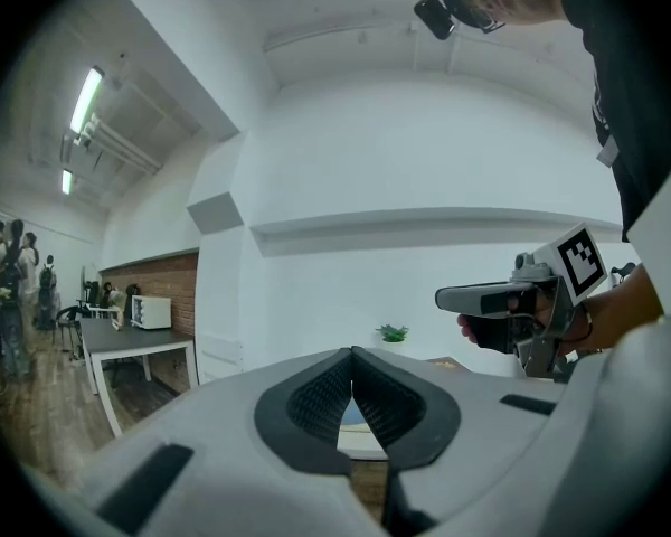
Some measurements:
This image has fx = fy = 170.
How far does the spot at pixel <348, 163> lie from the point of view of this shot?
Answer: Around 83.4 cm
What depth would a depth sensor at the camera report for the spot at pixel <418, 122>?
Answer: Around 78.8 cm
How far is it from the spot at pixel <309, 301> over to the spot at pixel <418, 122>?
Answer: Around 130.0 cm
